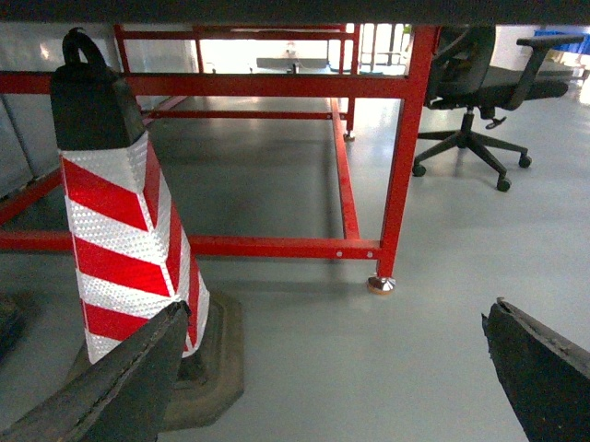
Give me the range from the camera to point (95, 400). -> 6.8 cm
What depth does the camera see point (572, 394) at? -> 7.0 cm
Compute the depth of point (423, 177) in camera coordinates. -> 173.1 cm
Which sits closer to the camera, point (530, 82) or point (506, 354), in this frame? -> Point (506, 354)
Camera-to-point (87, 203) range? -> 57.4 cm
